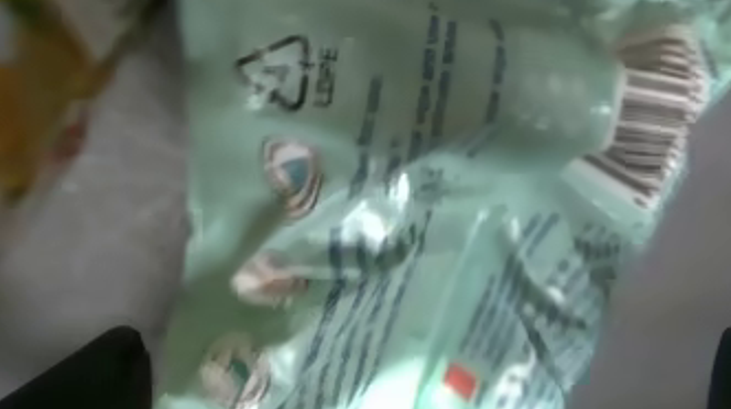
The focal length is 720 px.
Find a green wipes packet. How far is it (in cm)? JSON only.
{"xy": [450, 91], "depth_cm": 9.5}
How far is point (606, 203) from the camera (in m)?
0.104
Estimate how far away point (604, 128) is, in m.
0.098
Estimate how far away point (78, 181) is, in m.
0.116
